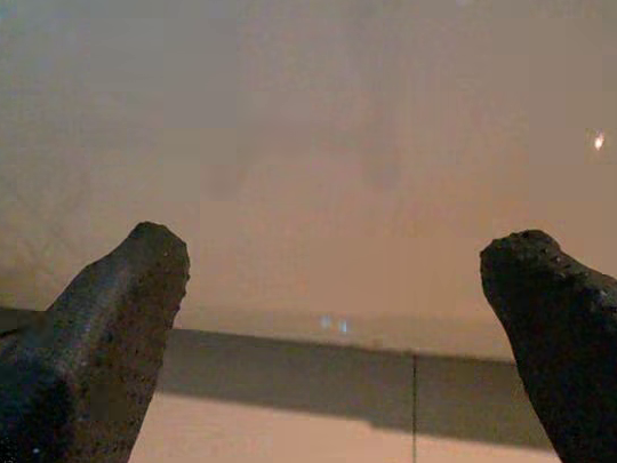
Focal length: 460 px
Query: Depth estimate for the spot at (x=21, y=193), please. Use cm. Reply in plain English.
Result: The spot at (x=21, y=193) is at a depth of 46.0 centimetres.
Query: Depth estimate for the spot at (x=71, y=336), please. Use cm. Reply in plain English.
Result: The spot at (x=71, y=336) is at a depth of 6.3 centimetres.
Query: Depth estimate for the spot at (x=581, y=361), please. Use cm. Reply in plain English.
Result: The spot at (x=581, y=361) is at a depth of 7.2 centimetres.
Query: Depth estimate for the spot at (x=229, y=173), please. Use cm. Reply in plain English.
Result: The spot at (x=229, y=173) is at a depth of 37.6 centimetres.
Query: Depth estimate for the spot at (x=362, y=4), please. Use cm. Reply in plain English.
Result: The spot at (x=362, y=4) is at a depth of 22.9 centimetres.
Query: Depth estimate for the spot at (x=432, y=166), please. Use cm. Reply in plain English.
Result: The spot at (x=432, y=166) is at a depth of 32.8 centimetres.
